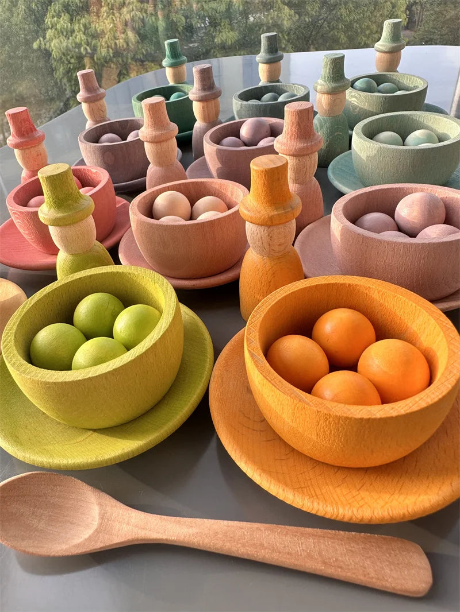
Tell me the distance from the viewpoint to the pale pink wooden ball located at (419, 212). [inches]
14.2
Quick check: width of the pale pink wooden ball located at (419, 212) (inches)?
1.1
Before I do anything, I need to know how wide the orange wooden bowl located at (191, 235) is. [inches]
2.5
For this image, determine the depth of the teal wooden bowl located at (384, 101). [inches]
20.3
Sanity check: how long is the teal wooden bowl located at (384, 101) really (inches)?
2.8
